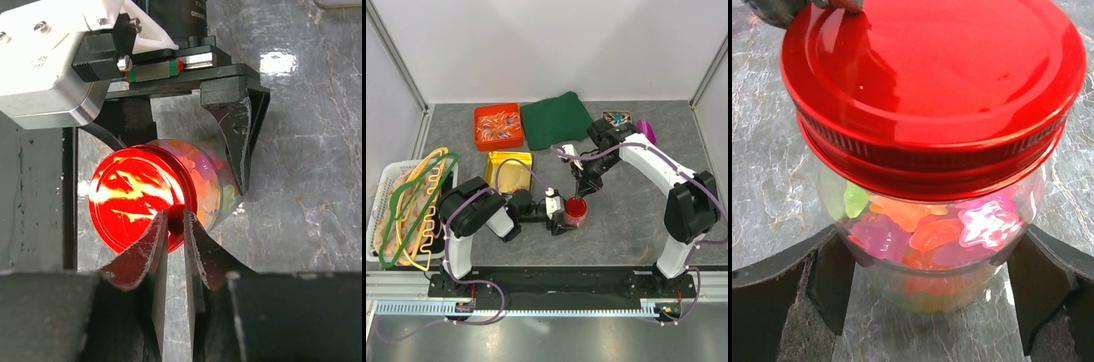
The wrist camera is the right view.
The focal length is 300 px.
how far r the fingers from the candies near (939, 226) 8.1 centimetres.
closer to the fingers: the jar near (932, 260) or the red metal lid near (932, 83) That's the jar.
